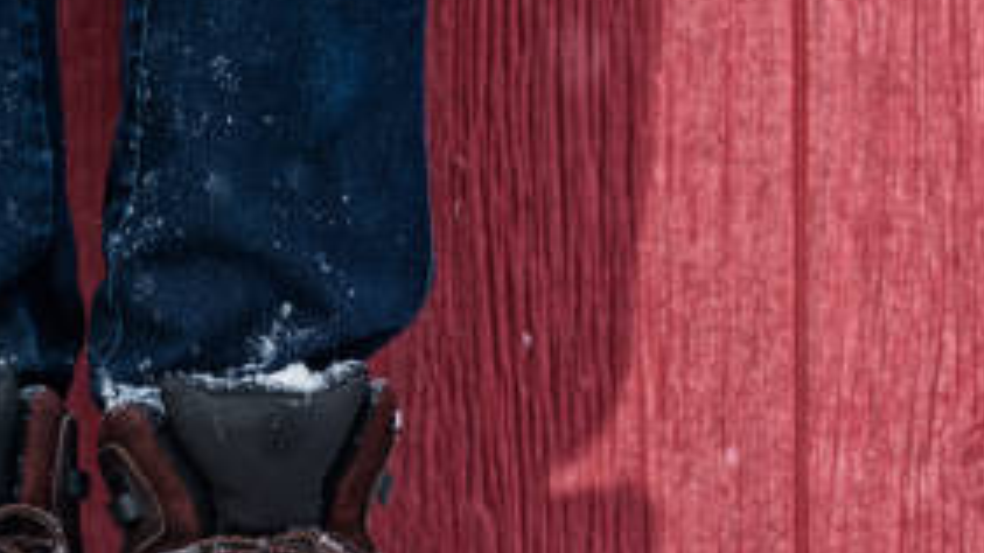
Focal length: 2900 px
Q1. How broad is the boot tongue at (264, 442)?
A1. The true width of the boot tongue at (264, 442) is 70mm.

